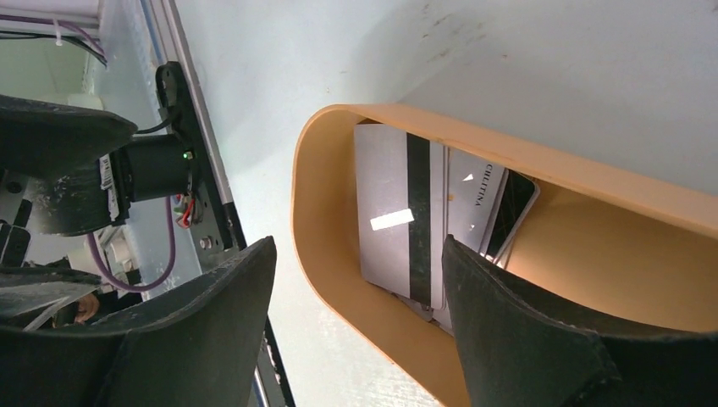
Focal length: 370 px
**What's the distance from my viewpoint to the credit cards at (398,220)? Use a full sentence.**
The z-distance from the camera to the credit cards at (398,220) is 17.8 cm.

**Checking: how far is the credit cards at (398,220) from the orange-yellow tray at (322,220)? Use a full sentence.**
The segment joining the credit cards at (398,220) and the orange-yellow tray at (322,220) has a length of 4.8 cm.

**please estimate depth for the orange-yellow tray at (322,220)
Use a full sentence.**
Along the camera's viewing axis, the orange-yellow tray at (322,220) is 20.5 cm out.

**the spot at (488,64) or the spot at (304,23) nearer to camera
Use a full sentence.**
When the spot at (488,64) and the spot at (304,23) are compared by distance to the camera, the closer is the spot at (488,64).

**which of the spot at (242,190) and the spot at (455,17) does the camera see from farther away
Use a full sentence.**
Measured from the camera, the farther of the spot at (242,190) and the spot at (455,17) is the spot at (242,190).

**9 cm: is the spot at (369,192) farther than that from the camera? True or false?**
True.

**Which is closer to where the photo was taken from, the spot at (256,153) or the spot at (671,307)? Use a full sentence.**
In this photo, of the spot at (256,153) and the spot at (671,307), the one closer to the camera is the spot at (671,307).

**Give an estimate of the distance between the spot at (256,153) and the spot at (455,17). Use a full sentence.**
A string stretched from the spot at (256,153) to the spot at (455,17) would measure 19.3 cm.

